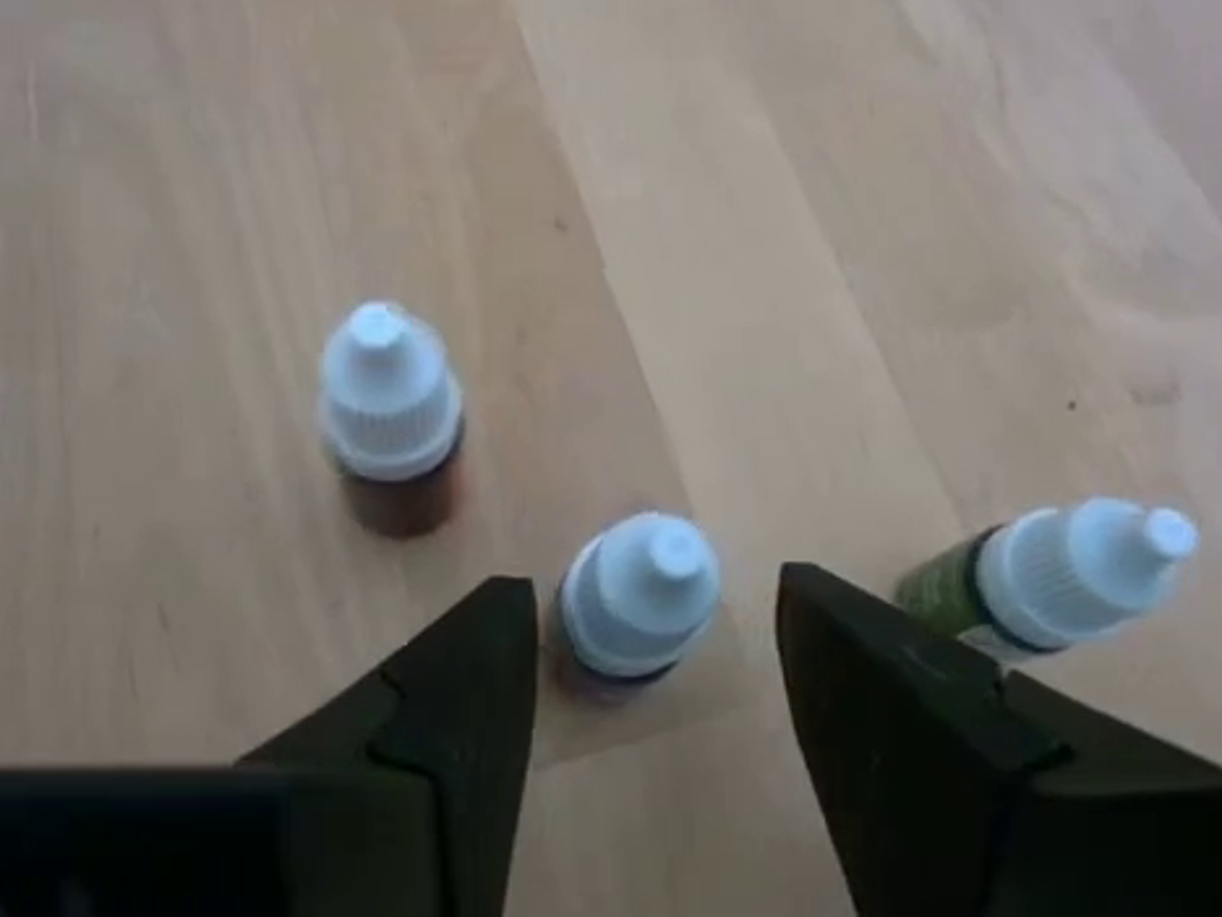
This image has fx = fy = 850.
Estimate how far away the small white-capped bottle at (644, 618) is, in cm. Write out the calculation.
True size ≈ 1.8 cm
Edges: (579, 553), (683, 657)
Size in pixels = √((683 − 579)² + (657 − 553)²) = 147 px
Distance from the camera = focal length × true size ÷ size in pixels = 850 × 1.8 ÷ 147 = 10.4 cm
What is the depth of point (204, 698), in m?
0.115
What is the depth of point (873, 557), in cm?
13.8
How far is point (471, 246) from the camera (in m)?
0.153
